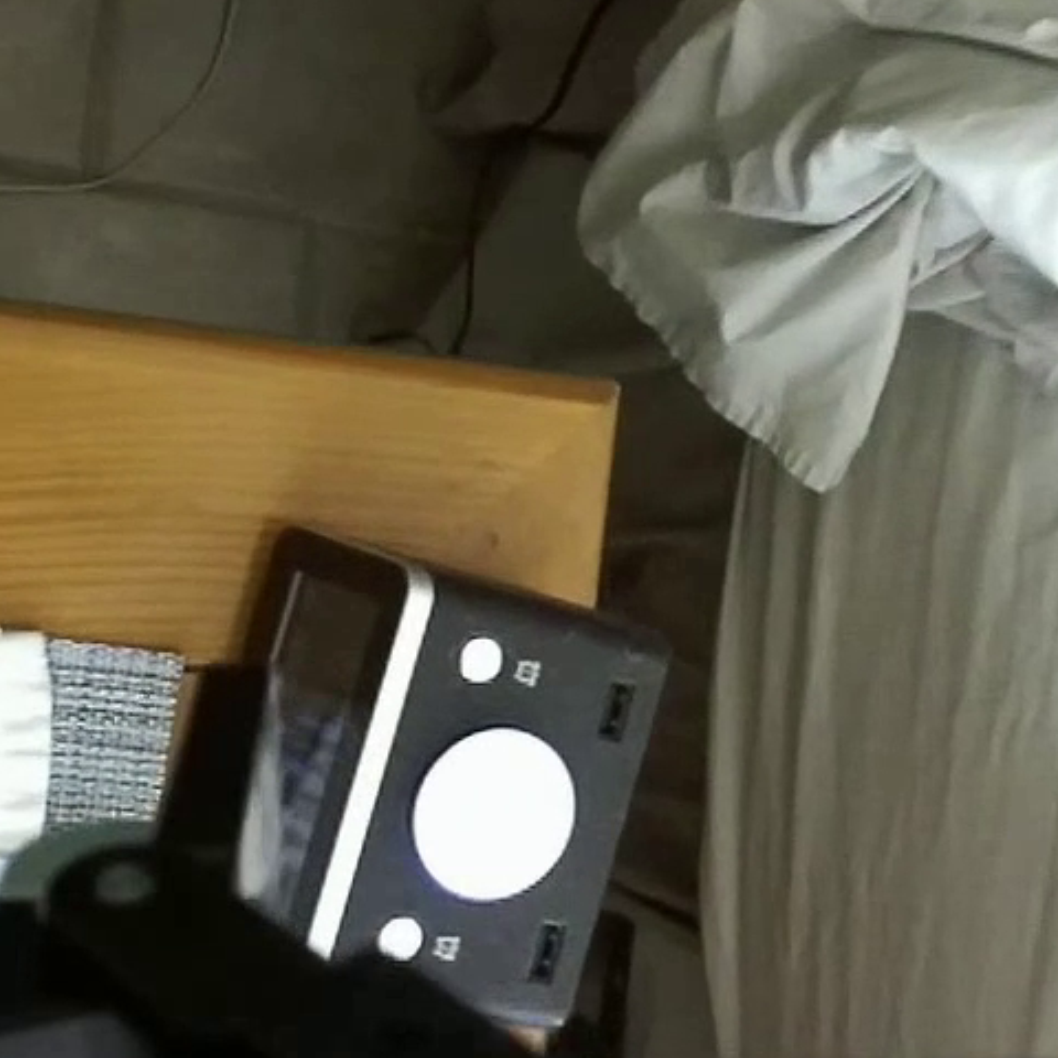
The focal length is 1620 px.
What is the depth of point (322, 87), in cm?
106.7
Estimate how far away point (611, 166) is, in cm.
70.6
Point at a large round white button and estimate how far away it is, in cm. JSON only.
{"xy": [494, 816], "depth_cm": 36.3}
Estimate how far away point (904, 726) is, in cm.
69.0
